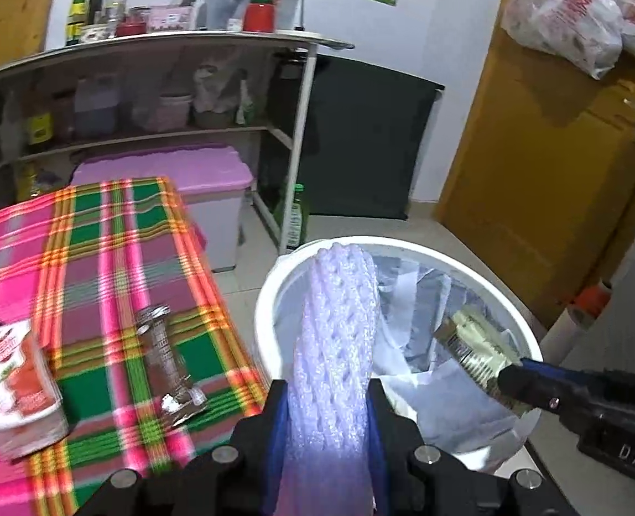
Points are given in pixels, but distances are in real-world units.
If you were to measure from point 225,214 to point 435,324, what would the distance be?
2.301 ft

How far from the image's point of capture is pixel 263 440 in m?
0.08

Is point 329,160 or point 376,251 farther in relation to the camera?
point 329,160

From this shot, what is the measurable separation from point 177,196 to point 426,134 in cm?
129.2

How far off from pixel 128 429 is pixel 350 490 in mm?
137

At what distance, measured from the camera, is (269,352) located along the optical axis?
0.676 ft

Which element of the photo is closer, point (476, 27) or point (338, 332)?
point (338, 332)

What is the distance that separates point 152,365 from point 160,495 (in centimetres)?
13.6

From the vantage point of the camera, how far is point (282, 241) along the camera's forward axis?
1.13 m

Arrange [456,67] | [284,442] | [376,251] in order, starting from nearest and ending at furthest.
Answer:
[284,442]
[376,251]
[456,67]

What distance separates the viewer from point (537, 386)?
13.7 cm

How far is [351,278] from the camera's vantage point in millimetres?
132

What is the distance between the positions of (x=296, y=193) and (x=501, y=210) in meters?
0.85

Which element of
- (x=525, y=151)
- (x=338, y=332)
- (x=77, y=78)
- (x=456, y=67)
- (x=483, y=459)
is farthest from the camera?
(x=456, y=67)

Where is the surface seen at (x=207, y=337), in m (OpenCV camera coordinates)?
(-0.074, 0.052, 0.215)

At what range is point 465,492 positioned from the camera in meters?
0.06

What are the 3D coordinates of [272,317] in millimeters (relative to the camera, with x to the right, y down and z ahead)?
(-31, 41, 232)

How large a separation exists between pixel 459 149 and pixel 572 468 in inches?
53.85

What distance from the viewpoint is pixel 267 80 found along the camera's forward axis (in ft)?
3.76

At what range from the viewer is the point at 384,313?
0.37m

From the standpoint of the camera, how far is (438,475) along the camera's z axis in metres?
0.06

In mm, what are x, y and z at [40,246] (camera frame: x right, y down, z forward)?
(-280, -22, 261)
